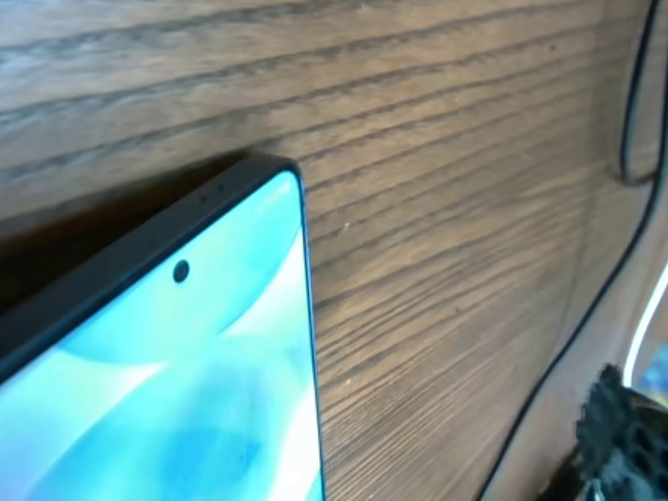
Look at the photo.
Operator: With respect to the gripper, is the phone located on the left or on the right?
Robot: Confirmed: left.
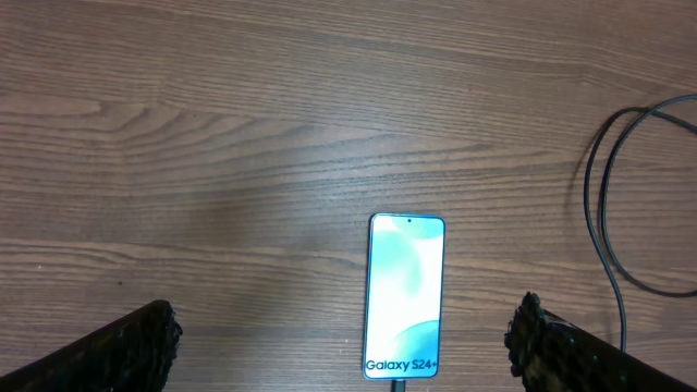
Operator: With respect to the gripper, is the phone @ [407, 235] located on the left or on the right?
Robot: Confirmed: right.
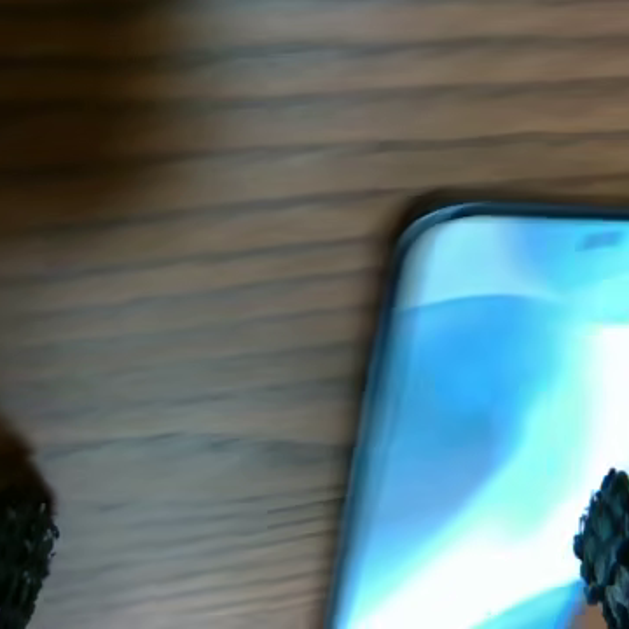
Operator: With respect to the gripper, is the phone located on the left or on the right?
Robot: Confirmed: right.
